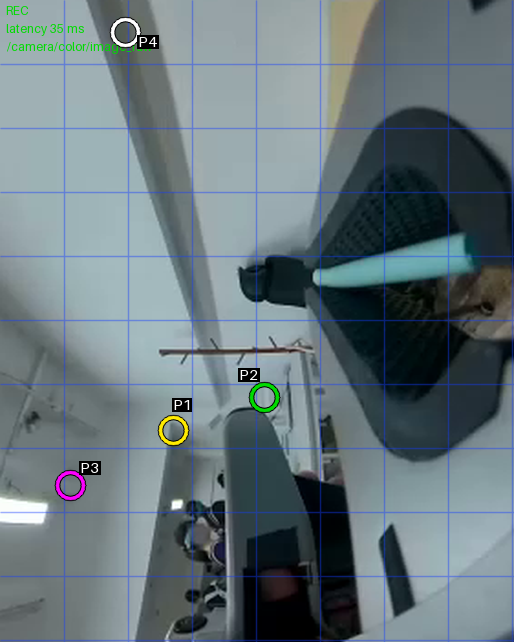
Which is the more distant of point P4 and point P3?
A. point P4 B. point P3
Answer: B. point P3
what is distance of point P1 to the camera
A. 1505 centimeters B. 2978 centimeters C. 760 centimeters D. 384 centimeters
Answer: D. 384 centimeters
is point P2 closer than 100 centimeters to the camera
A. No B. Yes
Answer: A. No
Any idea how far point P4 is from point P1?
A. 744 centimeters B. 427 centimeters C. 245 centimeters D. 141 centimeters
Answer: B. 427 centimeters
